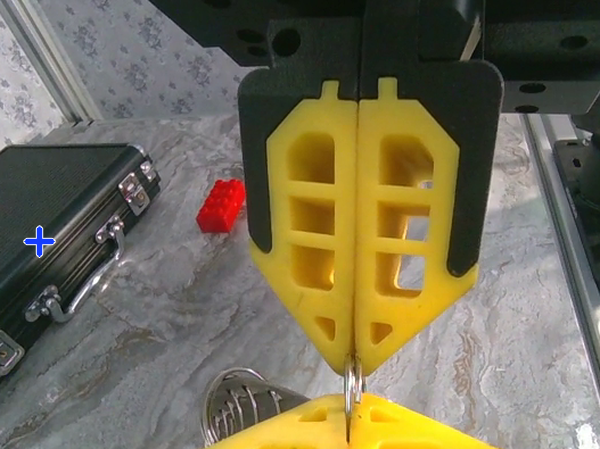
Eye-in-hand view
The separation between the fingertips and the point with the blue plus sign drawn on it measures 39 cm.
